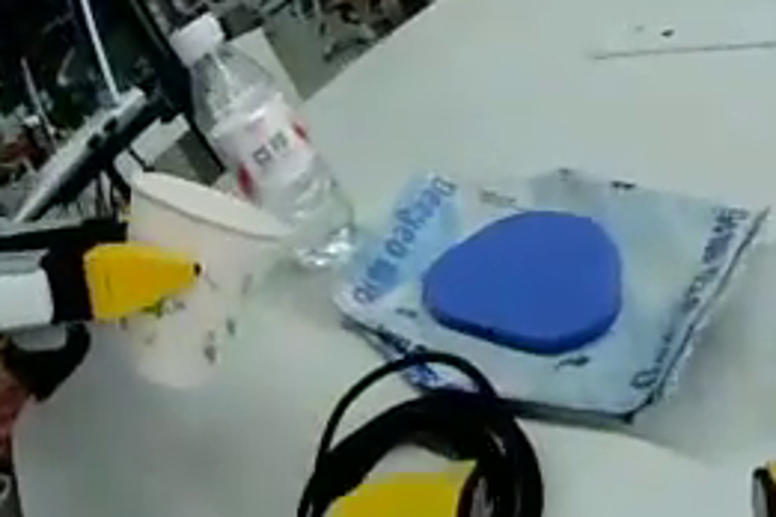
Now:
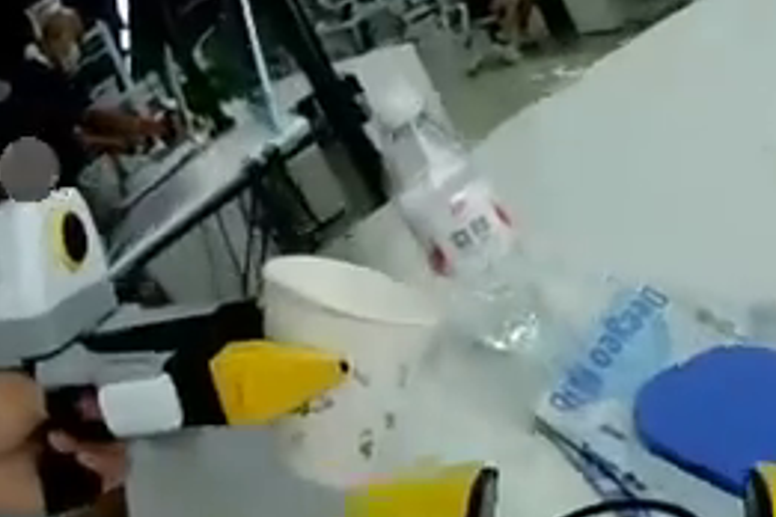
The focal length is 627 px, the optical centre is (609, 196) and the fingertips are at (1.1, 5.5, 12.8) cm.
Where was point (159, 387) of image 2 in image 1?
[33, 282]
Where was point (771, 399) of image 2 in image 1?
[548, 255]
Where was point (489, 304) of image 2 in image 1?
[303, 222]
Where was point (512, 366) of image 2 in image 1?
[328, 277]
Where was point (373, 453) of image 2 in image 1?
[216, 358]
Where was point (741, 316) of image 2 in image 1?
[522, 190]
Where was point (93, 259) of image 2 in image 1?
out of view
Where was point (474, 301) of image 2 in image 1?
[291, 221]
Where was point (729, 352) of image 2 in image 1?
[510, 221]
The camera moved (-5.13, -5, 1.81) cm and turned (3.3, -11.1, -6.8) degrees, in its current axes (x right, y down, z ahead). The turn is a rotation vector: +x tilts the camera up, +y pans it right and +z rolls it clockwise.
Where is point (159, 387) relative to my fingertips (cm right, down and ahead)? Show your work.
Match in image 1: (33, 282)
Lens distortion: too large to triangulate
Estimated depth ~ 17.4 cm
Right of the camera ~ -16.2 cm
Down from the camera ~ 6.9 cm
From the fingertips = (right, down, depth) - fingertips = (-16.2, 6.9, 17.4) - (1.1, 5.5, 12.8) = (-17.3, 1.4, 4.6) cm
If I closed now, would that point be between the fingertips? no
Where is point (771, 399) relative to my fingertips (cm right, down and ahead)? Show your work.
Match in image 1: (548, 255)
Lens distortion: too large to triangulate
Estimated depth ~ 26.9 cm
Right of the camera ~ 7.4 cm
Down from the camera ~ 9.3 cm
From the fingertips = (right, down, depth) - fingertips = (7.4, 9.3, 26.9) - (1.1, 5.5, 12.8) = (6.3, 3.8, 14.1) cm
If I closed now, would that point be between the fingertips? no
